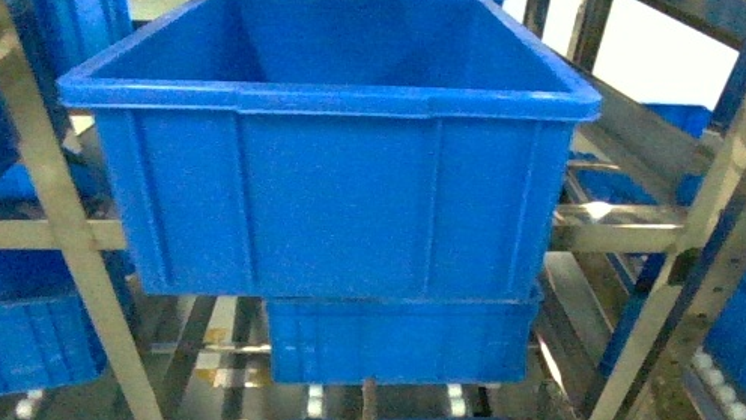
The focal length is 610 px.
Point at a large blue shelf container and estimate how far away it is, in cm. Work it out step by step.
Location: (289, 163)
Endpoints: (101, 137), (567, 149)
Size in the image = sqrt((567 - 101)^2 + (149 - 137)^2) = 466 px
Physical size ≈ 31.8 cm
Depth = focal length * physical size / size in the image = 610 * 31.8 / 466 = 41.6 cm
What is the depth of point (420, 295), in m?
0.490
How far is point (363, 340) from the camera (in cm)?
94.9
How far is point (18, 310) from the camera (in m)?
0.856
